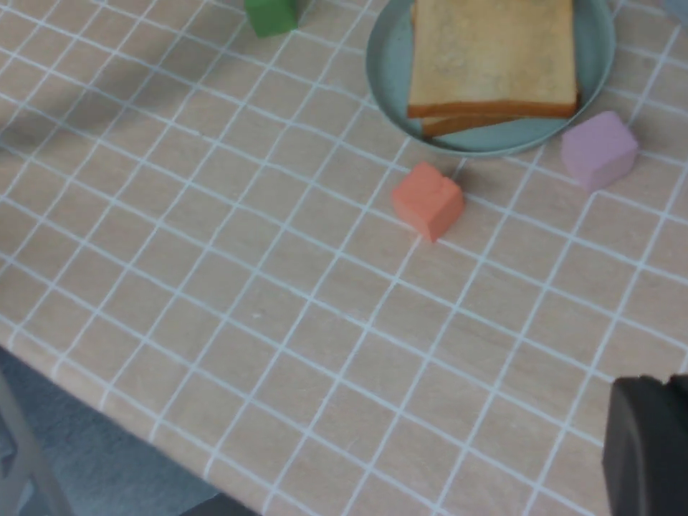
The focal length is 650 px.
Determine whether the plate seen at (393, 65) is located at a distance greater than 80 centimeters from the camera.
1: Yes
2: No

2

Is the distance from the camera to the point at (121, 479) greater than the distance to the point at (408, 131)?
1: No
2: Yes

2

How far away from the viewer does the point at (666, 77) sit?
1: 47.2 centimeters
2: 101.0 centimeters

1

